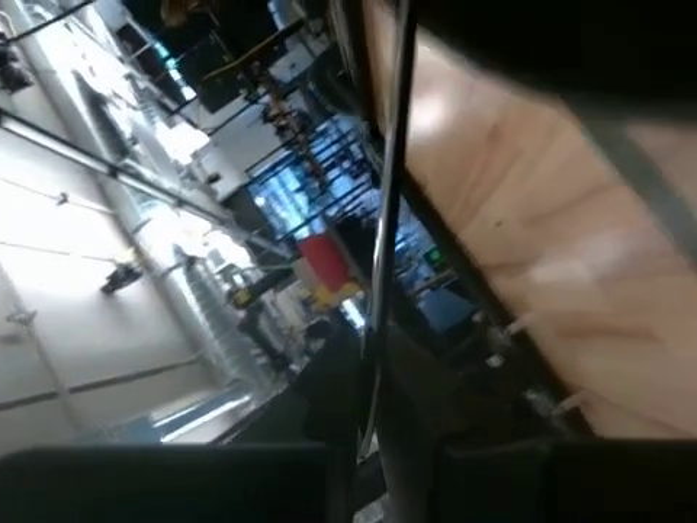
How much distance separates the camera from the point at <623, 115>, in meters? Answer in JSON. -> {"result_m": 0.182}
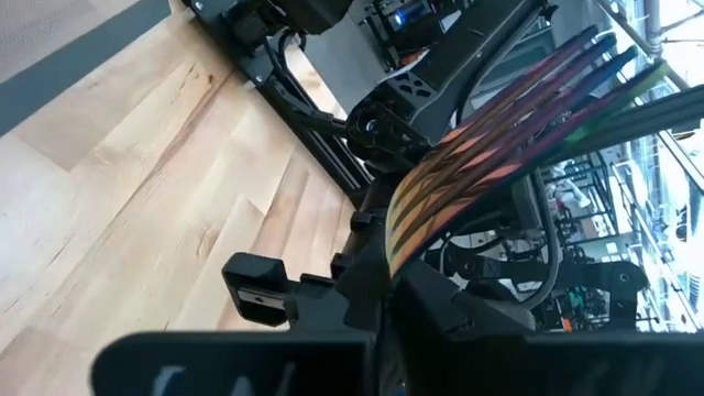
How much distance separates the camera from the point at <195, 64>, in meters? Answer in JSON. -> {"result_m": 0.419}
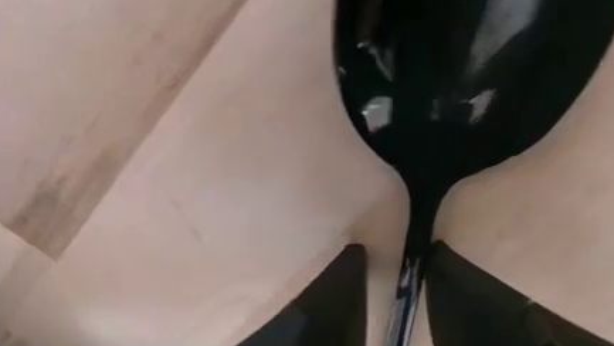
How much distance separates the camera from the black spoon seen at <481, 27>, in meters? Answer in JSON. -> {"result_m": 0.074}
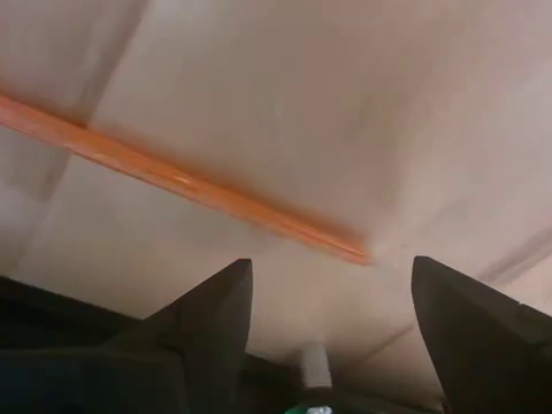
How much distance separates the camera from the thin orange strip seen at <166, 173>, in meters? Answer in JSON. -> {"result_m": 0.098}
